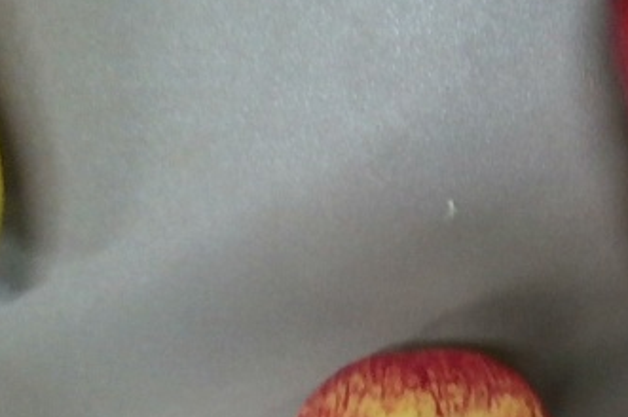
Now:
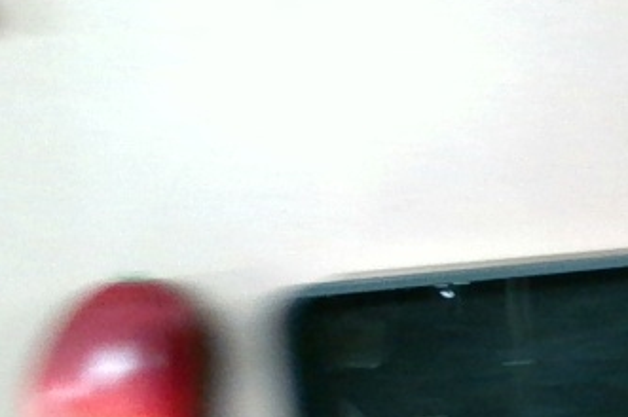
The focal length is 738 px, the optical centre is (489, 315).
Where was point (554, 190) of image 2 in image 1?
out of view
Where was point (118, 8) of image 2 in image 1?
out of view
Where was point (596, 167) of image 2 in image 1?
out of view
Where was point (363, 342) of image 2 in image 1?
out of view
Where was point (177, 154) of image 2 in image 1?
out of view
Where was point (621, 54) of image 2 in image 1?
out of view
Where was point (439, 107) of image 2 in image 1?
out of view
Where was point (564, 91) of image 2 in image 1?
out of view
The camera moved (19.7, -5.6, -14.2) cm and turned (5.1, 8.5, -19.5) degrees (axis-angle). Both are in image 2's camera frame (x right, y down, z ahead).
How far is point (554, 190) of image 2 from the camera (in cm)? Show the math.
Match in image 1: out of view, so can't triangulate
Depth ≈ 33.6 cm
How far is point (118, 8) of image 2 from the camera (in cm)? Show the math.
Match in image 1: out of view, so can't triangulate
Depth ≈ 29.5 cm
